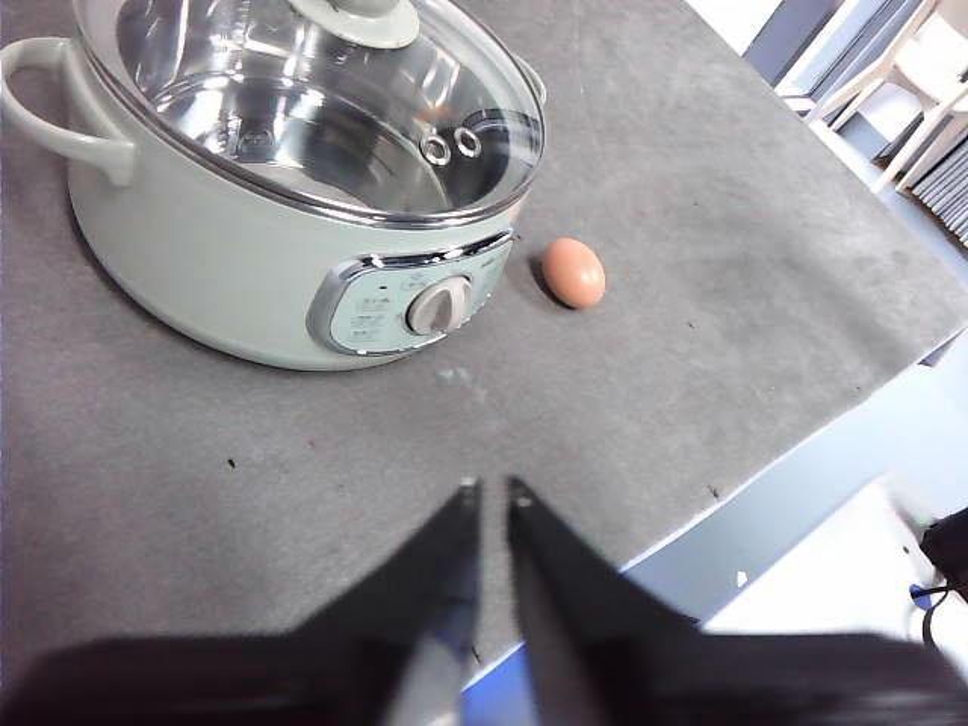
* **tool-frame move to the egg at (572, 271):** 58 mm to the right; 44 mm down; 393 mm forward
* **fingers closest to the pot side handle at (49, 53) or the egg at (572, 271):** the pot side handle
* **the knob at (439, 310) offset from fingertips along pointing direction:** 227 mm
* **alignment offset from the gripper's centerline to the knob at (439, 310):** 29 mm to the left; 27 mm down
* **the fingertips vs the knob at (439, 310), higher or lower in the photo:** lower
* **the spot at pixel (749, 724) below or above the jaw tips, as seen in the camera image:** below
